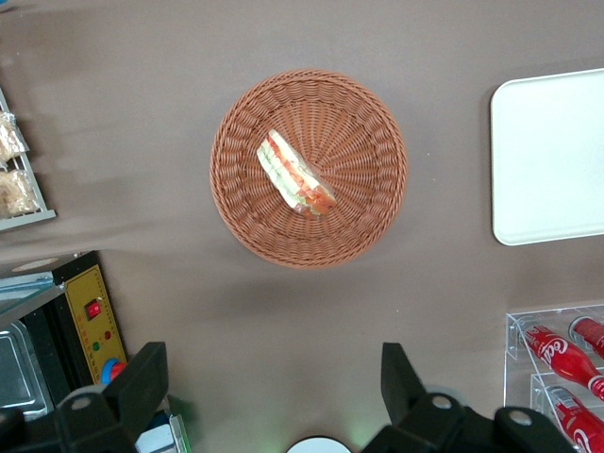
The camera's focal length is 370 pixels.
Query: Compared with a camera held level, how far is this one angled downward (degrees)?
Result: 79
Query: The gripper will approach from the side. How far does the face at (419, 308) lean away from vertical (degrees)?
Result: 90
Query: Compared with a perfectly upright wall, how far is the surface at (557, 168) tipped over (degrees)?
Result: 90
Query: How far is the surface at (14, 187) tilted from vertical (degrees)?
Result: 89
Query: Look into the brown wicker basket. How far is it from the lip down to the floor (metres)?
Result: 0.04
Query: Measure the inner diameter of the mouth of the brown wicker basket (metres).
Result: 0.27
